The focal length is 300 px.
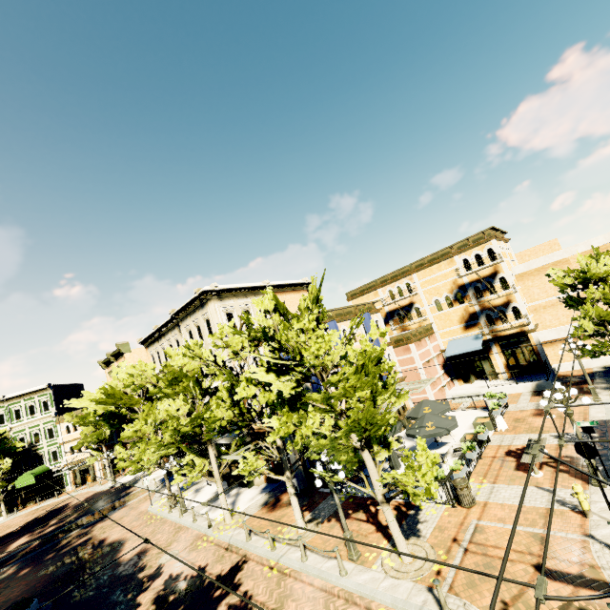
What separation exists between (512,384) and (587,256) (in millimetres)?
10231

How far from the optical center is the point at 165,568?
14719mm

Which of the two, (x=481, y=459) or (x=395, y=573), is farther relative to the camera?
(x=481, y=459)

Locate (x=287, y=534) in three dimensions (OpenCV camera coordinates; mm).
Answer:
(-808, 10504, 13977)

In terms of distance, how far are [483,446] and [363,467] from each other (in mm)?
6404

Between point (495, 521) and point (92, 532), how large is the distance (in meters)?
27.1

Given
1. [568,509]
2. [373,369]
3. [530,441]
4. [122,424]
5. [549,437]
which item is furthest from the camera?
[122,424]

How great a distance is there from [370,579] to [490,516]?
489cm

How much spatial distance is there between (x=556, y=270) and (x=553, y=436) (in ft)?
33.7

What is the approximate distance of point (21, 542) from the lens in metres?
25.6

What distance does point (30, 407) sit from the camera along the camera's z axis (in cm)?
4147

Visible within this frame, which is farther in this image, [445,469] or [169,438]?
[169,438]

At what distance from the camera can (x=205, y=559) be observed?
14422 millimetres

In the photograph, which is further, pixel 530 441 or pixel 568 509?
pixel 530 441

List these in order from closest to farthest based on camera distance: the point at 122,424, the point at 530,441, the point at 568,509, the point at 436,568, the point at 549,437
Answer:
1. the point at 436,568
2. the point at 568,509
3. the point at 530,441
4. the point at 549,437
5. the point at 122,424

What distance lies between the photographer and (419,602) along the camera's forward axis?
855cm

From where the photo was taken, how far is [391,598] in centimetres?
898

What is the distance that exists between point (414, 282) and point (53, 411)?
49571mm

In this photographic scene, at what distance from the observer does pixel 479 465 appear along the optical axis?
14547 mm

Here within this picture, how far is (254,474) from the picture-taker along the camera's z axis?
13234mm

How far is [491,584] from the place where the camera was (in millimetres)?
8430

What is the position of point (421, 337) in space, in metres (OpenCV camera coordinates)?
(10.16, 2.86, 26.53)

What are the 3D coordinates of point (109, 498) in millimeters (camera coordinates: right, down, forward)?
(-19727, 19439, 30719)
